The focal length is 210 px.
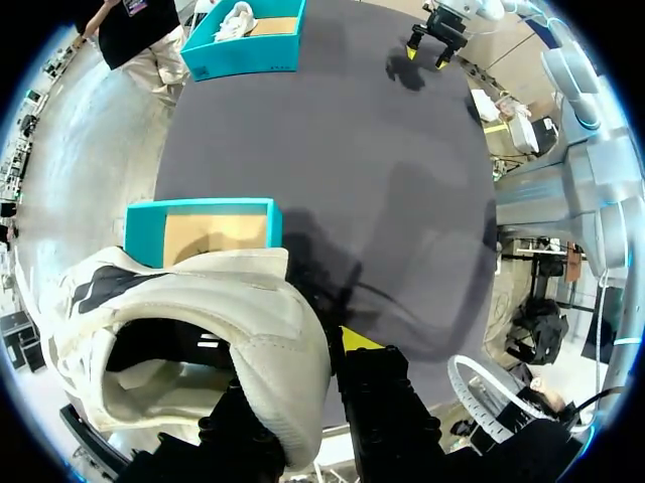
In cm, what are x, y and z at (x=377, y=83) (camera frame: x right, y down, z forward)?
(16.1, -46.2, 45.7)

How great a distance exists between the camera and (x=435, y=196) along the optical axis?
0.476 meters

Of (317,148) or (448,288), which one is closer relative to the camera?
(317,148)

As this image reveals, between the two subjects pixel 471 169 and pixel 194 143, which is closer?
pixel 194 143

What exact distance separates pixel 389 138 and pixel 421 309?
436mm

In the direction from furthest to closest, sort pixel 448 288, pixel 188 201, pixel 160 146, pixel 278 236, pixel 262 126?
1. pixel 160 146
2. pixel 448 288
3. pixel 262 126
4. pixel 278 236
5. pixel 188 201

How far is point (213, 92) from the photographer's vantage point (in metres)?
0.410

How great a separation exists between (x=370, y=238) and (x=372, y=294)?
125 mm

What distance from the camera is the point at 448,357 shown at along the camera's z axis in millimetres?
495

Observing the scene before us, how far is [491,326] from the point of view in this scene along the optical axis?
138.6cm

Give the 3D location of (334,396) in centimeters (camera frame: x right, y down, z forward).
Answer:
(3.5, 40.0, 46.1)

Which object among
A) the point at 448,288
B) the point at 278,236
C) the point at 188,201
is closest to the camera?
the point at 188,201

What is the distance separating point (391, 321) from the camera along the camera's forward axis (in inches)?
18.50

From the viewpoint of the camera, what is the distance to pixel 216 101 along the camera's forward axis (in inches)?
16.26

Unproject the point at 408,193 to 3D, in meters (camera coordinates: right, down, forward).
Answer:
(0.210, -0.125, 0.468)

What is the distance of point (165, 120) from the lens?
1045 millimetres

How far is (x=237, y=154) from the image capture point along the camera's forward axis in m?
0.425

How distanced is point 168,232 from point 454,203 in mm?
720

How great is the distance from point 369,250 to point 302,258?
0.146m

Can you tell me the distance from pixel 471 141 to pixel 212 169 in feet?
2.446

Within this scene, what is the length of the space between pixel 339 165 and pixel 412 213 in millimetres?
206

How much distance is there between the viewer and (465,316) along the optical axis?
49.5cm

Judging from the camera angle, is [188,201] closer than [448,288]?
Yes
